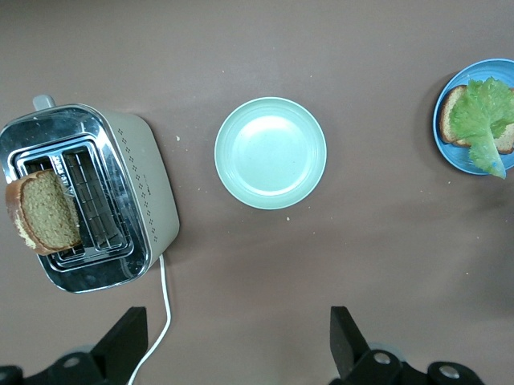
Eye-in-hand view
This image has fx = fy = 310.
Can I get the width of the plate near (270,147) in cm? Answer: 19.8 centimetres
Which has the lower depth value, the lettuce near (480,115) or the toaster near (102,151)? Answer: the toaster
